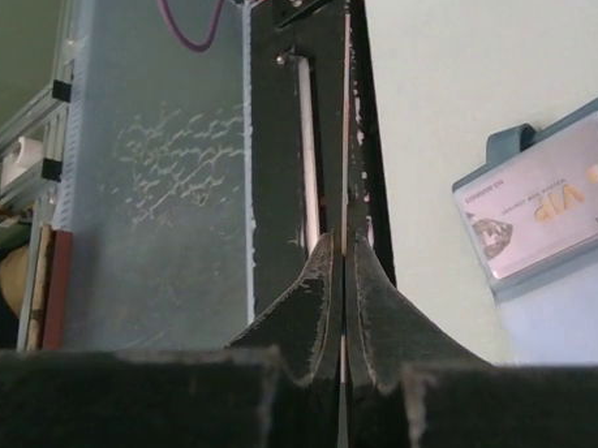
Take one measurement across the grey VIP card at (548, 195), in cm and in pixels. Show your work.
Actual size: about 5.7 cm
Opposite edges: (528, 150), (571, 247)
Size in the image = sqrt((571 - 528)^2 + (247 - 150)^2) = 106 px
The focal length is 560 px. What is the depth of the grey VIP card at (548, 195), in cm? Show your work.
Distance from the camera = focal length * actual size / size in the image = 560 * 5.7 / 106 = 30.1 cm
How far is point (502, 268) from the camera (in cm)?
30.9
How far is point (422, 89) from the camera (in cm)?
39.3
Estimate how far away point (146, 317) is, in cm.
53.8
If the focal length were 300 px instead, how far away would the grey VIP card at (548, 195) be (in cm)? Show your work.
Distance from the camera = focal length * actual size / size in the image = 300 * 5.7 / 106 = 16.1 cm
